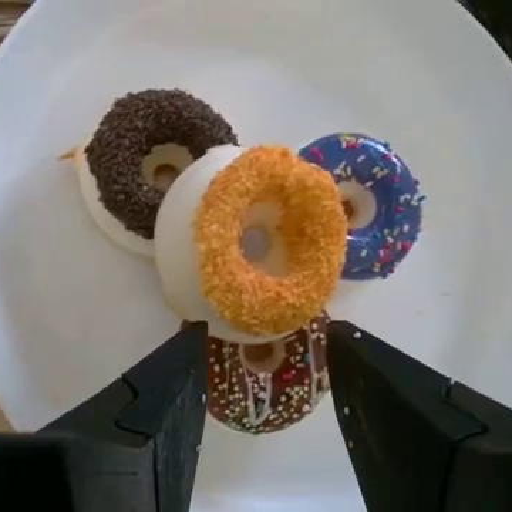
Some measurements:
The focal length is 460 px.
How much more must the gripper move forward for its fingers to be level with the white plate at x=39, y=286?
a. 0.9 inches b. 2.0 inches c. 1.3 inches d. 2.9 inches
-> a
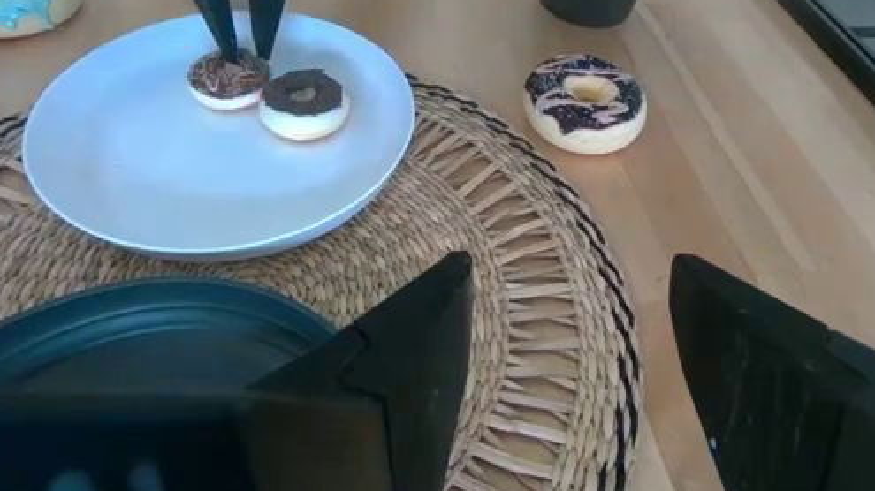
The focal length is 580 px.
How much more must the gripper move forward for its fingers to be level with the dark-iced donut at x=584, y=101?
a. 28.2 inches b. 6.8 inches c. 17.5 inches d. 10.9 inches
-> d
